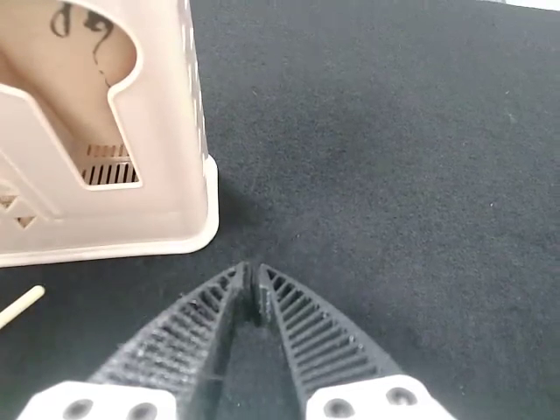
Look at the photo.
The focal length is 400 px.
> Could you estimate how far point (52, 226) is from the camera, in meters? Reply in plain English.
Along the camera's viewing axis, point (52, 226) is 0.184 metres out.
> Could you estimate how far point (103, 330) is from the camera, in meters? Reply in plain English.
Along the camera's viewing axis, point (103, 330) is 0.181 metres out.
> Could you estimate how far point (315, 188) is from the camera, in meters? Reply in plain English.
Along the camera's viewing axis, point (315, 188) is 0.233 metres out.
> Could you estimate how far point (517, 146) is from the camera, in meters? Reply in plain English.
Along the camera's viewing axis, point (517, 146) is 0.259 metres out.
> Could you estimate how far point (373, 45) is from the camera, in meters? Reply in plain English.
Along the camera's viewing axis, point (373, 45) is 0.314 metres out.
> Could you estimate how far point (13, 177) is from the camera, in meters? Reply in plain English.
Along the camera's viewing axis, point (13, 177) is 0.154 metres out.
